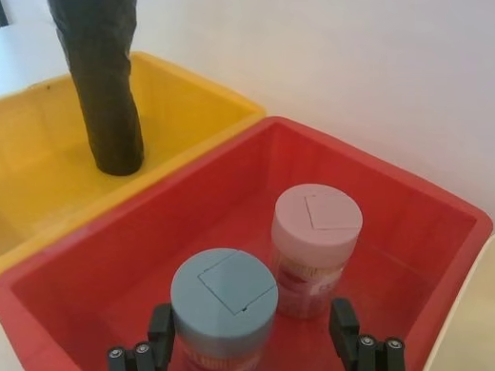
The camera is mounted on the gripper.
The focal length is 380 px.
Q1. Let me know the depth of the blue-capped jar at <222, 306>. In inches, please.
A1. ~6.5 in

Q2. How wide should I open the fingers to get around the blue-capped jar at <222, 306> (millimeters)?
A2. ~48 mm

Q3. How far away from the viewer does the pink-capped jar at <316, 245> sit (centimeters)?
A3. ~19.9 cm

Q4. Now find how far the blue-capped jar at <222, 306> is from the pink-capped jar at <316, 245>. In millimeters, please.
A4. ~64 mm

